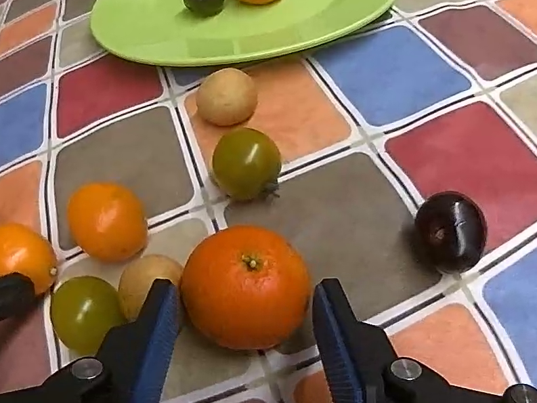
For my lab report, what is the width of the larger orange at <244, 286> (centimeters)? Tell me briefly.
Somewhere near 3.9 centimetres.
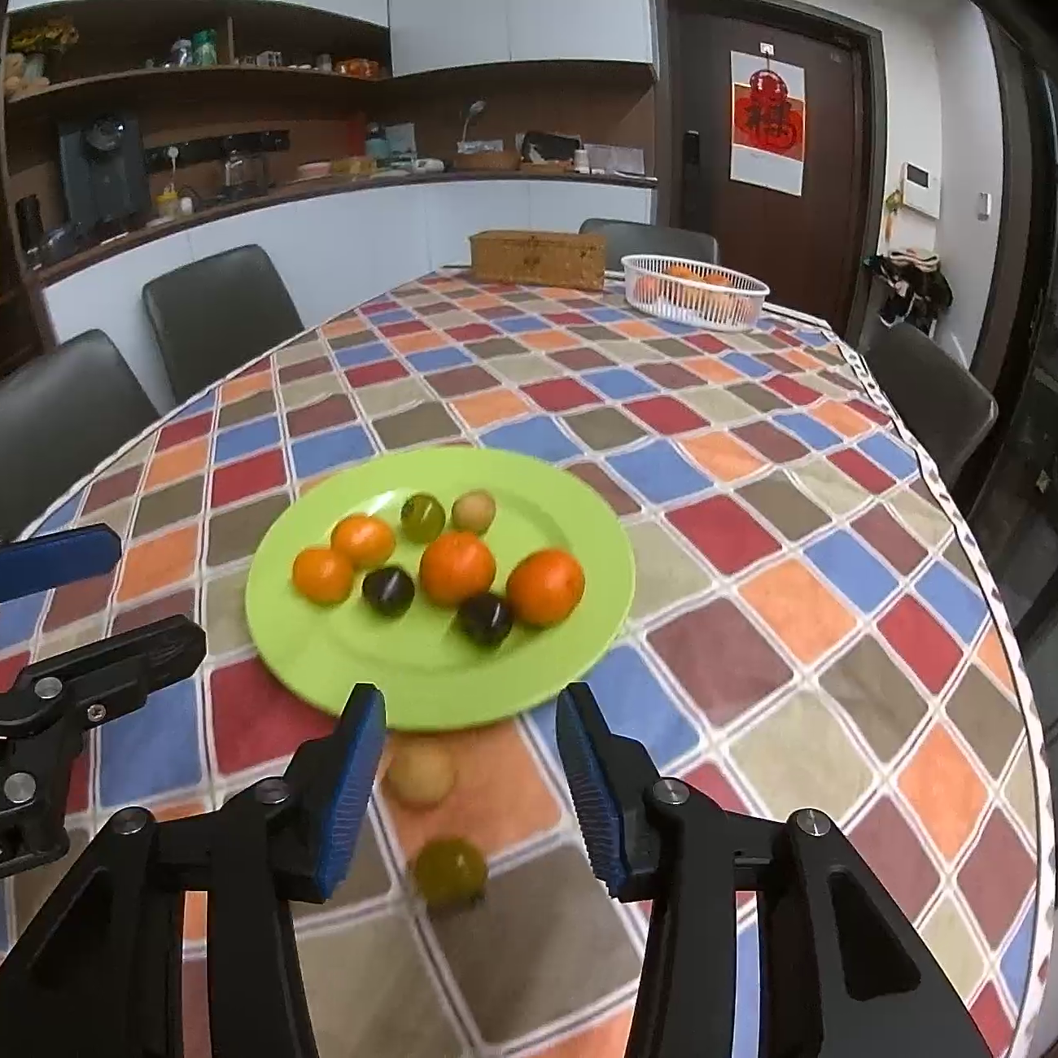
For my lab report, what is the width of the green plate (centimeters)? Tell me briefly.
Somewhere near 21.1 centimetres.
